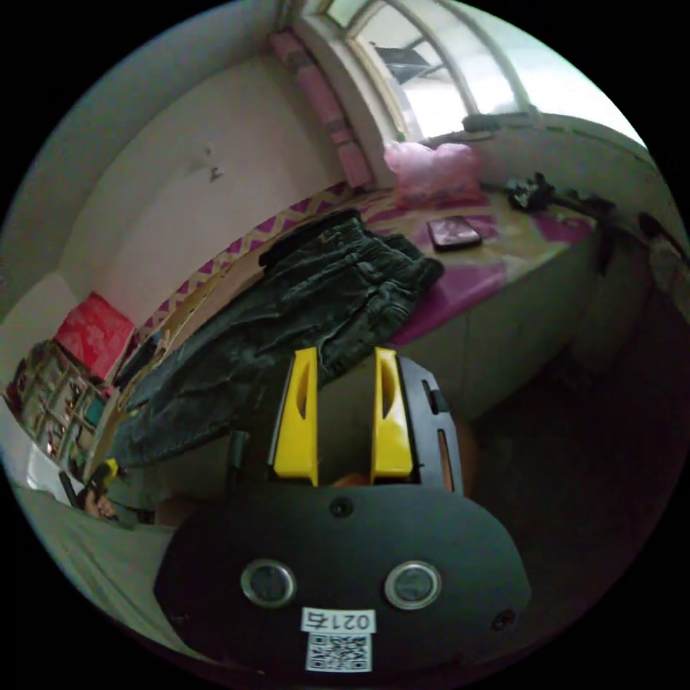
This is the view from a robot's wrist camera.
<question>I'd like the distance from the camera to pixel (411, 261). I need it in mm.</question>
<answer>343 mm</answer>
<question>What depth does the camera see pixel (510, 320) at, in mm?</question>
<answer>335 mm</answer>
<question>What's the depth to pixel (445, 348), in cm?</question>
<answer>33.6 cm</answer>
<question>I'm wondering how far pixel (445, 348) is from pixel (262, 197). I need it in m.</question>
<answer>2.264 m</answer>
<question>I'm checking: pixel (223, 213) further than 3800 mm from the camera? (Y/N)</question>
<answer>N</answer>
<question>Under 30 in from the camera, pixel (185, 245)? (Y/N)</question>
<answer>N</answer>
